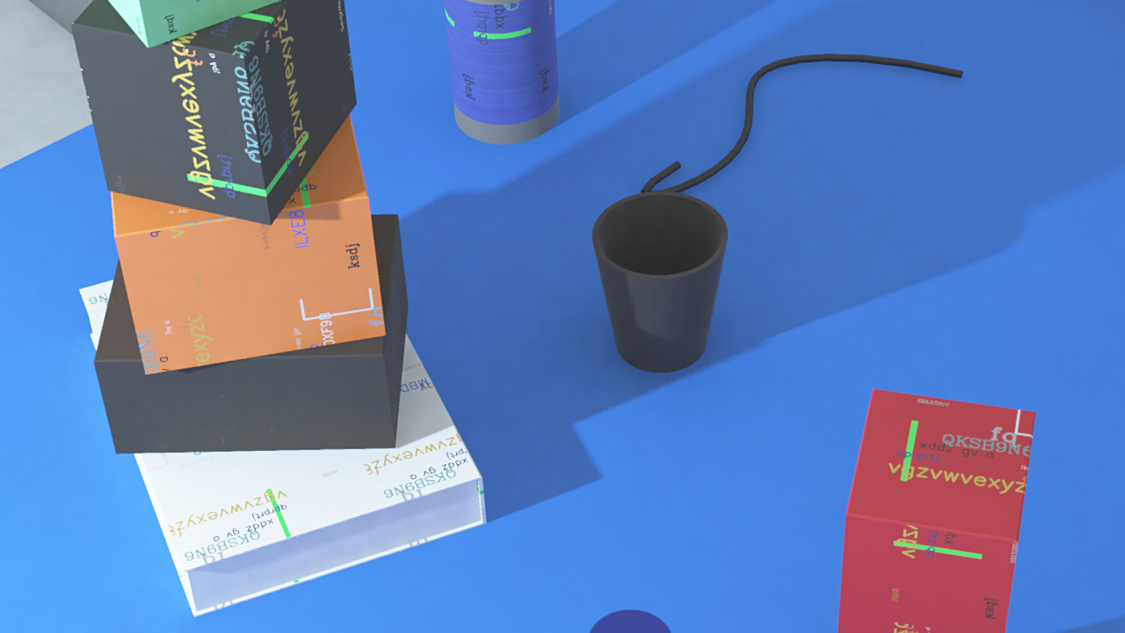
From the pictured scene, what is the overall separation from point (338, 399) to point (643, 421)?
0.570 ft

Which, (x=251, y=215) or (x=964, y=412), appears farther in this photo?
(x=251, y=215)

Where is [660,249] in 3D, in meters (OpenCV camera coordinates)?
(0.054, -0.037, 1.228)

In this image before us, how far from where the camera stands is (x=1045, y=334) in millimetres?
1228

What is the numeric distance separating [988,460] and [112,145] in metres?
0.42

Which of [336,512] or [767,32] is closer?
[336,512]

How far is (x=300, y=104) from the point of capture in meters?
1.03

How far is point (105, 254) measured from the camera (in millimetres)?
1309

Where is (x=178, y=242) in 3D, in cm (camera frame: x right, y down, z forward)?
(-17.7, -3.4, 103.6)

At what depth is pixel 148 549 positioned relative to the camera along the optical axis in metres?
1.14

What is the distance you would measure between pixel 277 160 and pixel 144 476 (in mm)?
236

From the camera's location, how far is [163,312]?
3.483ft

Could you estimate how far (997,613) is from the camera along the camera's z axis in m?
0.89

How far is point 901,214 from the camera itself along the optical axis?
1309 mm

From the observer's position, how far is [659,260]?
4.041 feet

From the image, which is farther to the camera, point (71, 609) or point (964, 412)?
point (71, 609)

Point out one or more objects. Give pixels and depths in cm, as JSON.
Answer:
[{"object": "cup", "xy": [660, 305], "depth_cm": 117.4}]

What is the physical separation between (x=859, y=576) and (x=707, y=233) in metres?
0.34
